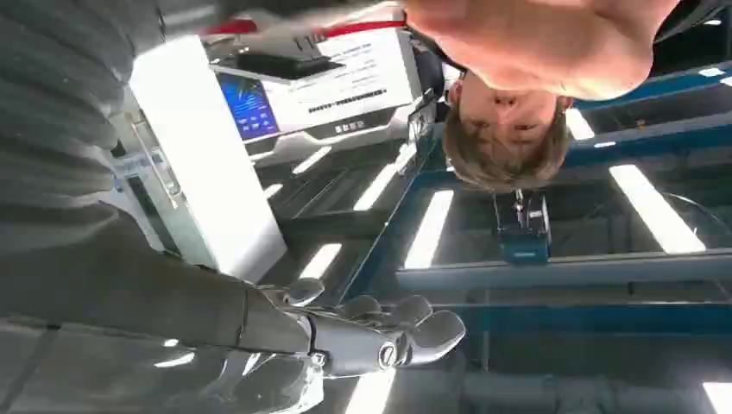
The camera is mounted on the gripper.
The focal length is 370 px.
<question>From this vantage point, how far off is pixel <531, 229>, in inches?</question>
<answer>Approx. 86.8 in</answer>
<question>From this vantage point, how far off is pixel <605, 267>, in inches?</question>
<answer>Approx. 85.6 in</answer>
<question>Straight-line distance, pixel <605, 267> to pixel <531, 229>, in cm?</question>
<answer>Approx. 48.3 cm</answer>
